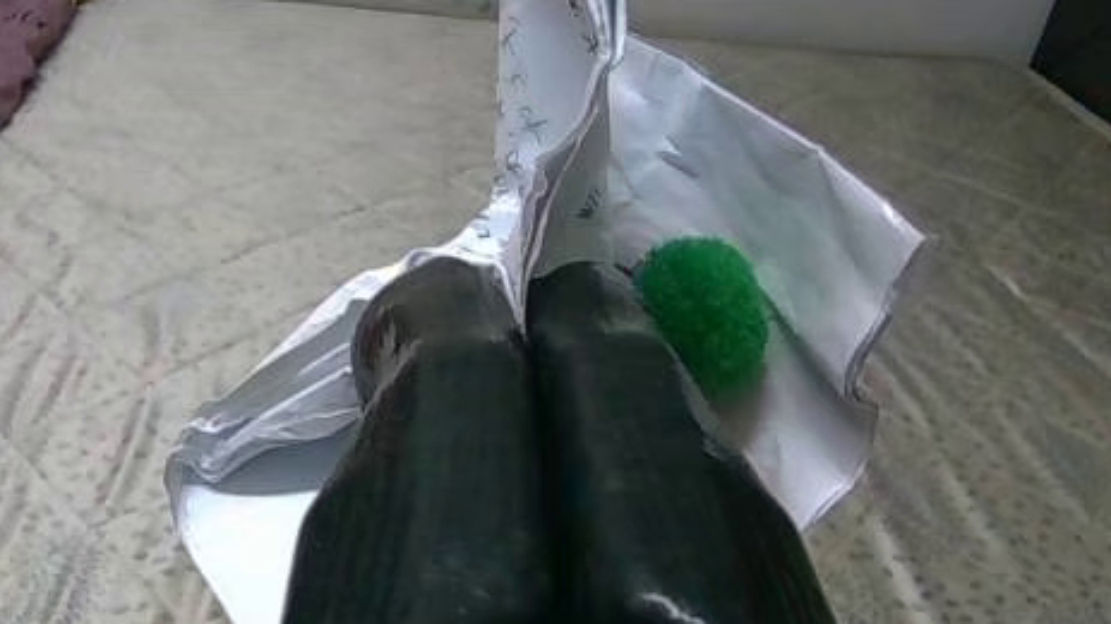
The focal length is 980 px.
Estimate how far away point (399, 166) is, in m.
0.974
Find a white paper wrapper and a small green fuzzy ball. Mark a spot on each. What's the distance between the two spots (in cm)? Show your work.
White paper wrapper: at (627, 152), depth ~ 12.2 cm
Small green fuzzy ball: at (701, 296), depth ~ 11.6 cm
Offset across the image ~ 1.9 cm
Depth offset = 12.2 - 11.6 = 0.6 cm
Straight-line distance = sqrt(offset across the image**2 + depth offset**2) = sqrt(1.9**2 + 0.6**2) = 2.0 cm
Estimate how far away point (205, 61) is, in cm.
115.0
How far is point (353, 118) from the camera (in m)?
1.054
